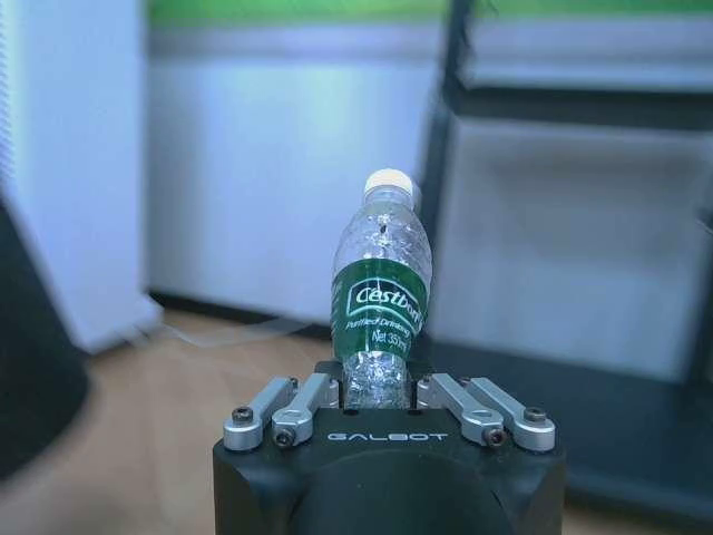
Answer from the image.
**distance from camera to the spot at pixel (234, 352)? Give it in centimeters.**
Roughly 104 cm

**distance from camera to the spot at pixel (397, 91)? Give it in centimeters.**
Roughly 98 cm

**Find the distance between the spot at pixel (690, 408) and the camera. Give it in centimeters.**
Roughly 77 cm

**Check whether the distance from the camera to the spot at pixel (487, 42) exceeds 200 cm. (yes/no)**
No

